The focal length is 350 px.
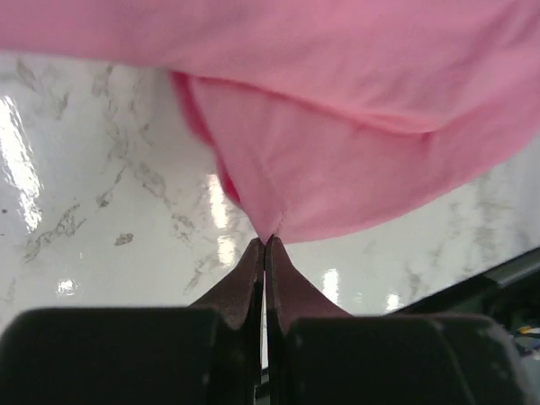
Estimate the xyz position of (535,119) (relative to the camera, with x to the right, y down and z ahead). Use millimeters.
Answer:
(219, -69, 288)

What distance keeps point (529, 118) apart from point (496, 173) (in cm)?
7.0

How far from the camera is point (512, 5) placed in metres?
0.249

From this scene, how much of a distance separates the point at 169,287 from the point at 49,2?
163 mm

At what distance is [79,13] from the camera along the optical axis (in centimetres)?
15.6

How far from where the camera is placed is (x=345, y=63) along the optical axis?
0.214 m

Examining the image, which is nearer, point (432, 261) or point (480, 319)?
point (480, 319)

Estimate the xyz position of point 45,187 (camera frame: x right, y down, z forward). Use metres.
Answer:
(-0.115, -0.008, 0.178)

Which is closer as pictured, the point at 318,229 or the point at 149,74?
the point at 149,74

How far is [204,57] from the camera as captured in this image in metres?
0.180

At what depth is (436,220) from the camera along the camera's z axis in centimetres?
32.2

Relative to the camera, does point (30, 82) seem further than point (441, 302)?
No

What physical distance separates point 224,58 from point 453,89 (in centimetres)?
16.6

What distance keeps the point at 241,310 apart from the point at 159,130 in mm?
145

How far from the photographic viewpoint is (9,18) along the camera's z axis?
149 millimetres

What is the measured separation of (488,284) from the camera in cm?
39.6

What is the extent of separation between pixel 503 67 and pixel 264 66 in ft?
0.617

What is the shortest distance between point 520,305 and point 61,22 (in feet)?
1.726

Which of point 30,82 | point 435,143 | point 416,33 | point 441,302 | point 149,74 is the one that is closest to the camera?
point 30,82

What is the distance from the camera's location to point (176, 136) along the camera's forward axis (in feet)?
0.654

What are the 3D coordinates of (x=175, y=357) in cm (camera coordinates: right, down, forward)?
(-0.8, 1.4, 3.1)

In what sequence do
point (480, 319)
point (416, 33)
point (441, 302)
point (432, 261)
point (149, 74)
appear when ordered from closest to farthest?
point (480, 319) → point (149, 74) → point (416, 33) → point (432, 261) → point (441, 302)

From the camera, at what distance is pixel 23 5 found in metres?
0.149
